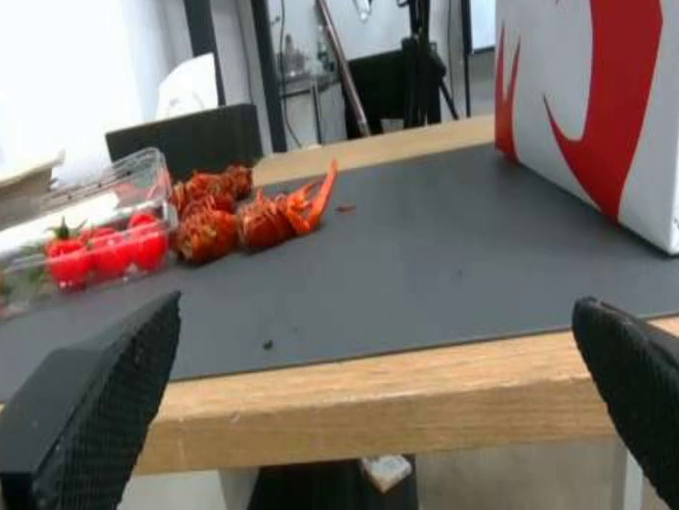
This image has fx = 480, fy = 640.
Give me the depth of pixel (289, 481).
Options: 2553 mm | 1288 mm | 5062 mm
1288 mm
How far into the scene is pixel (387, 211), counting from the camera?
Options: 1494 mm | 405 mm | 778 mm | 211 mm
405 mm
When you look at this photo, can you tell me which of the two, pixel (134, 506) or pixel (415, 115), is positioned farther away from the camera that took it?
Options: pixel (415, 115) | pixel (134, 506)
pixel (415, 115)
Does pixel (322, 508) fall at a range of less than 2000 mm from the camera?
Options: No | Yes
Yes
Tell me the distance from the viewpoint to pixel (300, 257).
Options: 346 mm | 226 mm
346 mm
